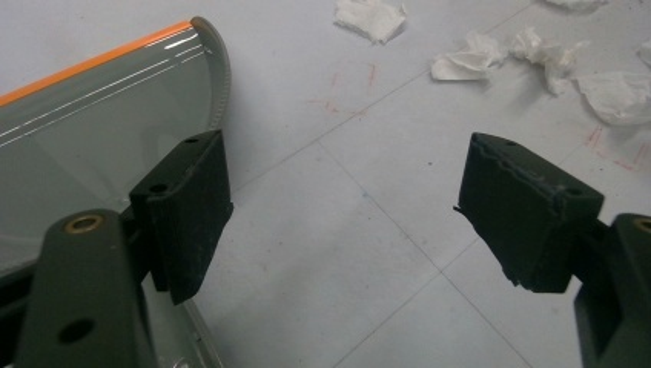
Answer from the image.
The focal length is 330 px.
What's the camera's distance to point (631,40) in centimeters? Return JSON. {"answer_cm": 21.7}
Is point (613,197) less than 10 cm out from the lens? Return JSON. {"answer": false}
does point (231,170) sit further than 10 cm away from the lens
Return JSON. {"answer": true}
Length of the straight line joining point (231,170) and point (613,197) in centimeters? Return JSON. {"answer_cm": 19.4}
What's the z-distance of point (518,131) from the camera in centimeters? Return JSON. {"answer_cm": 18.6}
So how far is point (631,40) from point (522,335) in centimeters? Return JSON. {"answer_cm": 21.3}
